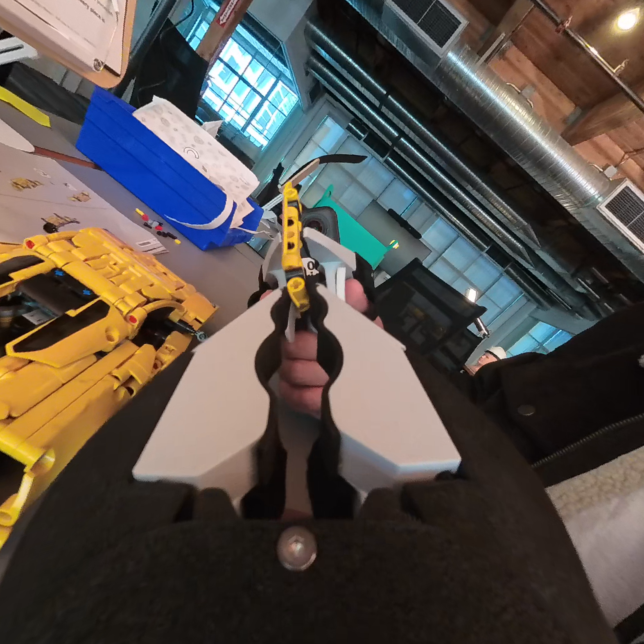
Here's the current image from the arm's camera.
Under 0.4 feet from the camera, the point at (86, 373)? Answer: no
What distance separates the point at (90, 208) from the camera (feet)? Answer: 1.3 feet
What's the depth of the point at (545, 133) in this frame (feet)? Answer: 10.4 feet
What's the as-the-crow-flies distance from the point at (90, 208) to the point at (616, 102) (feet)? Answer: 14.0 feet
